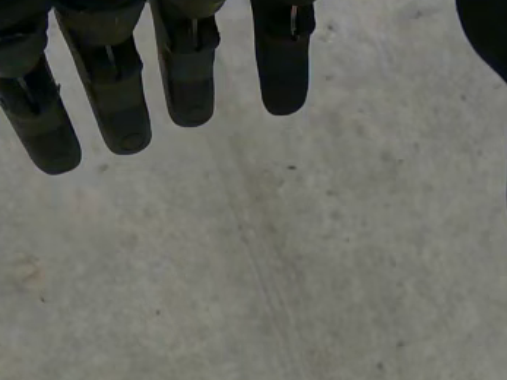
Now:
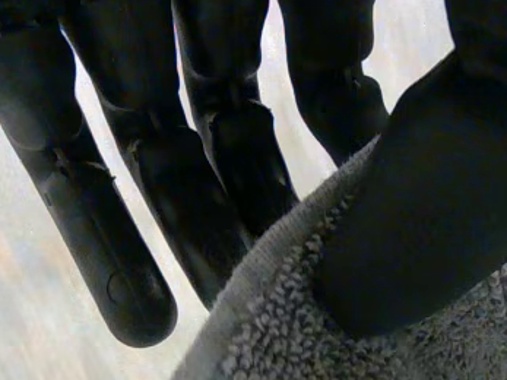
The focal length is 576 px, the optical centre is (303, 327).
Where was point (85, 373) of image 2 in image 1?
out of view
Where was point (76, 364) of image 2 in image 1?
out of view
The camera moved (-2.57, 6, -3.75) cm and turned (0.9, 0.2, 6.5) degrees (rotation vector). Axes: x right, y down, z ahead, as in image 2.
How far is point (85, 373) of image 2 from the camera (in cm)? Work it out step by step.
Match in image 1: out of view, so can't triangulate
Estimated depth ~ 66.4 cm
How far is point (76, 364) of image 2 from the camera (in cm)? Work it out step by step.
Match in image 1: out of view, so can't triangulate
Estimated depth ~ 66.2 cm
